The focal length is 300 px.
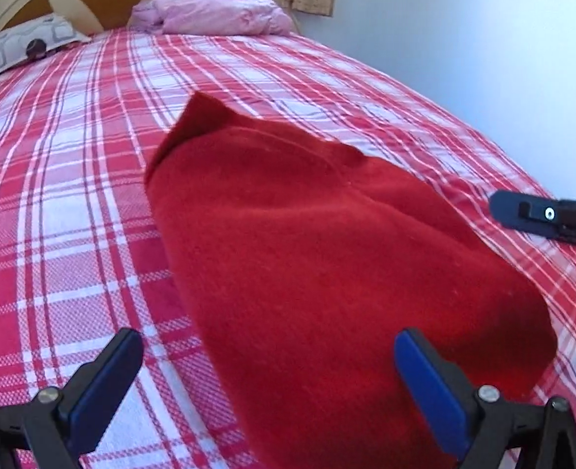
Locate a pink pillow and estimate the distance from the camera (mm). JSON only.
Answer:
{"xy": [217, 12], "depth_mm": 826}

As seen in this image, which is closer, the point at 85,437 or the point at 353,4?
the point at 85,437

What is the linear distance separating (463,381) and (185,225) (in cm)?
14.6

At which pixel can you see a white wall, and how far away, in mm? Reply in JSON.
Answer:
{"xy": [473, 32], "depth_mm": 1050}

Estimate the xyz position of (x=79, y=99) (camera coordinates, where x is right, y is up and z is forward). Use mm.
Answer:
(-337, 227, 371)

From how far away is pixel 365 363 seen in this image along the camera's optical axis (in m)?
0.11

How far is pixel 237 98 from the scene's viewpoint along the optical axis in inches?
16.31

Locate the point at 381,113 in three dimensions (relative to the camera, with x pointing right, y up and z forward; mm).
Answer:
(168, 213, 484)

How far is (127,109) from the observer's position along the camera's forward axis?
13.78 inches

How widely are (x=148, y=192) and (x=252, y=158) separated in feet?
0.24

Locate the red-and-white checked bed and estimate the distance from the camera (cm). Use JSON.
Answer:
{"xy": [30, 214], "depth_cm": 18.5}

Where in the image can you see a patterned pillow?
[11, 51]

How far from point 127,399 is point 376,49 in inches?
81.56

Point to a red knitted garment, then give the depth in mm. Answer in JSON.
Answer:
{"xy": [325, 283], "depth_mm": 135}

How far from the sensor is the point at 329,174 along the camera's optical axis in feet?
0.68

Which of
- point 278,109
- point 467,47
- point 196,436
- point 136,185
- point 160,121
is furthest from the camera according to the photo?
point 467,47

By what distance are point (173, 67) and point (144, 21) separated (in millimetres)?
651

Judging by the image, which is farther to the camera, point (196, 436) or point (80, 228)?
point (80, 228)

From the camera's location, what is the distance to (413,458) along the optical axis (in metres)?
0.09

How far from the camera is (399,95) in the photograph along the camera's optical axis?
0.62 m

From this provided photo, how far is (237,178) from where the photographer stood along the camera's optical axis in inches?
7.00

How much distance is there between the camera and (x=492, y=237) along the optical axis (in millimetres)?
285
